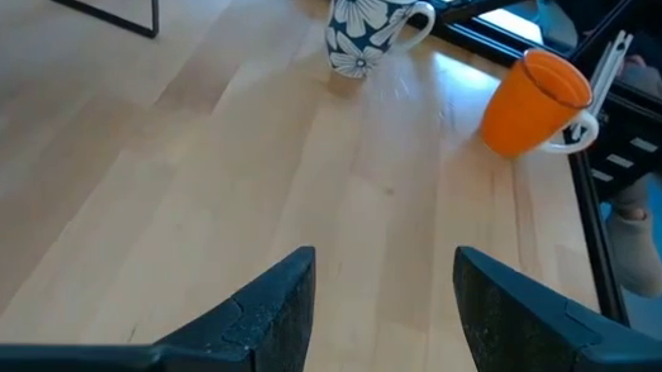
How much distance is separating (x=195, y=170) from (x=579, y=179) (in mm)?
467

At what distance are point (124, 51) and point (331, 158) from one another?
0.745 ft

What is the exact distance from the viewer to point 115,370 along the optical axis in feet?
0.12

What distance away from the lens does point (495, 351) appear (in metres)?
0.08

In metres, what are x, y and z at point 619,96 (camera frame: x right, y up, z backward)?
(0.455, 0.141, -0.626)

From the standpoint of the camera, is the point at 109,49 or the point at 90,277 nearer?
the point at 90,277

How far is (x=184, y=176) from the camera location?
347mm

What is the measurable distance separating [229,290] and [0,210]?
16.6cm

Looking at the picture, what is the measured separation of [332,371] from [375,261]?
0.327ft

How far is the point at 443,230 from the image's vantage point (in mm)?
398

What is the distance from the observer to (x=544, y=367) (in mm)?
64

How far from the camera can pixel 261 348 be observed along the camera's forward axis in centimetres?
6.0

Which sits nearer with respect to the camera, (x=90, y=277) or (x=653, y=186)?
(x=90, y=277)

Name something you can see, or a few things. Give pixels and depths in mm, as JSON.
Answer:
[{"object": "orange mug", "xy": [538, 101], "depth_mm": 420}]

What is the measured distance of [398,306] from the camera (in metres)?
0.34

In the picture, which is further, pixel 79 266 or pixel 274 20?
pixel 274 20

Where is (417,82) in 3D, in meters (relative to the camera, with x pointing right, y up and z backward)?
(0.111, 0.133, -0.526)

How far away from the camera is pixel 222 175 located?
359 millimetres
